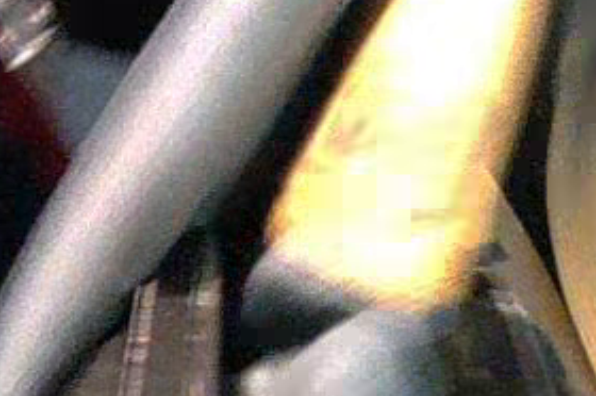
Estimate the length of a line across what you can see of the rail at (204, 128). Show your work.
Real span ≈ 1.4 cm
Edge pixels: (121, 81), (251, 155)
Span in the image = √((251 - 121)² + (155 - 81)²) = 150 px
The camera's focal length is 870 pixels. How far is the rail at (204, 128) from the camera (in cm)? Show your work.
Depth = focal length · real span / span in the image = 870 · 1.4 / 150 = 8.1 cm
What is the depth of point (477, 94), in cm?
7.9
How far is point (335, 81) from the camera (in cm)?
8.1
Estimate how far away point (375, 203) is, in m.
0.077
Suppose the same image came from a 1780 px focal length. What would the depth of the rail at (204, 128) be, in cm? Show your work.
Depth = focal length · real span / span in the image = 1780 · 1.4 / 150 = 16.6 cm
